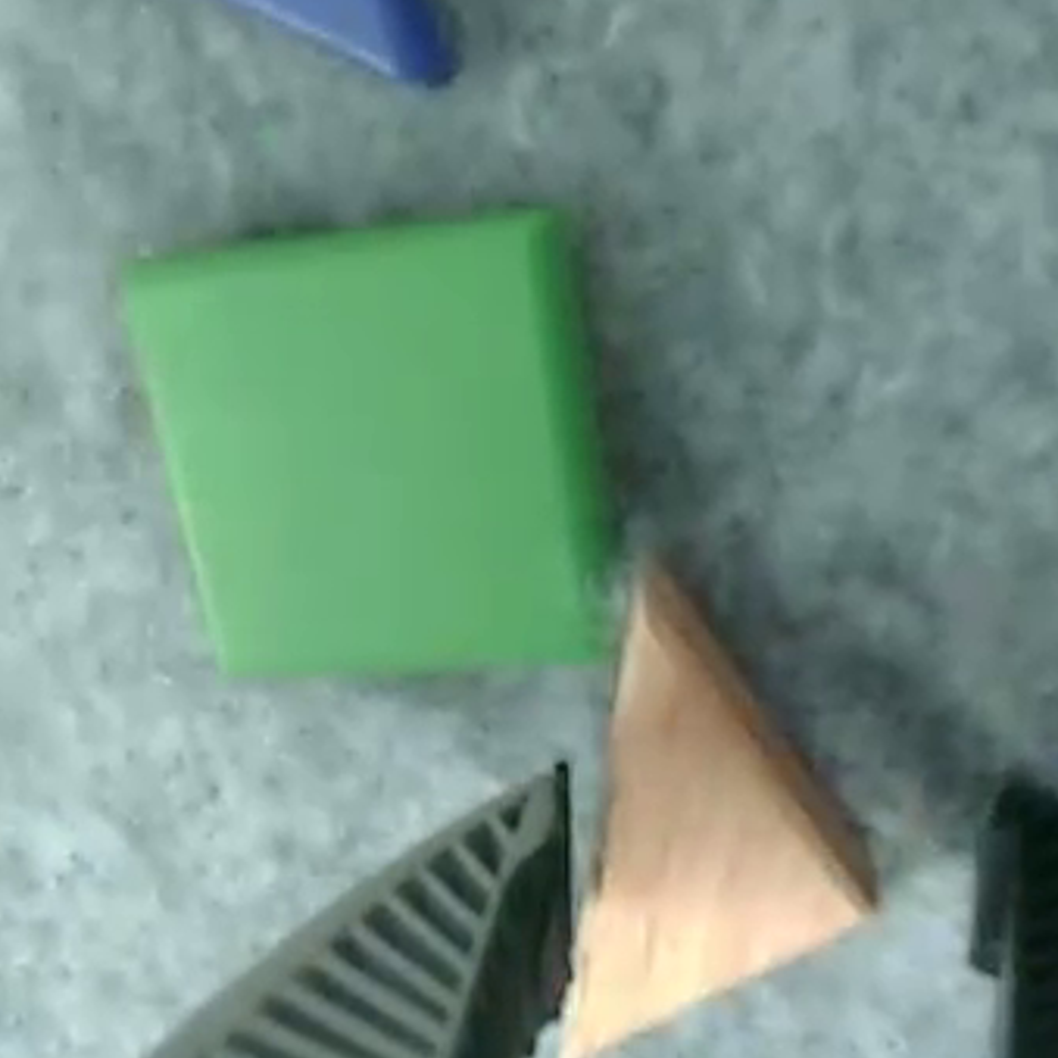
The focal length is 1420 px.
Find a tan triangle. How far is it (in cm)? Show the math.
Location: (703, 844)
Edges: (611, 811), (870, 852)
Apparent size = sqrt((870 - 611)**2 + (852 - 811)**2) = 262 px
Physical size ~ 2.1 cm
Distance = focal length * physical size / apparent size = 1420 * 2.1 / 262 = 11.4 cm
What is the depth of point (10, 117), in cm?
10.6
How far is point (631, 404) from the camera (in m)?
0.104
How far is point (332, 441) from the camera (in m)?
0.104
